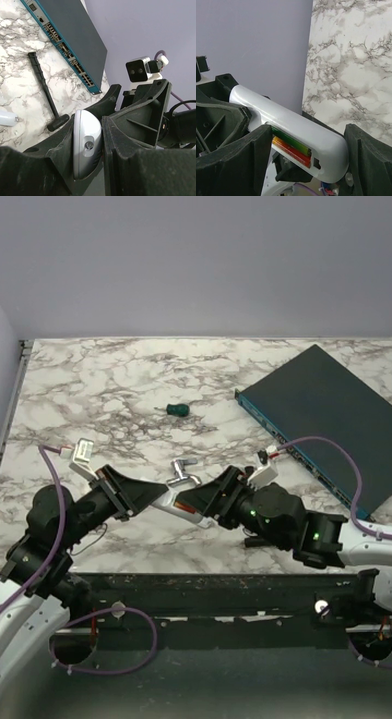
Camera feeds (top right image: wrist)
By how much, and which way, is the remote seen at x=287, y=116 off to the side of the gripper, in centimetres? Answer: Left: 1.8 cm
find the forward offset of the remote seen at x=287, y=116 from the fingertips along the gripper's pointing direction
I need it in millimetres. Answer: 8 mm
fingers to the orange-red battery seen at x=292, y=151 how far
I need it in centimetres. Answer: 2.2 cm
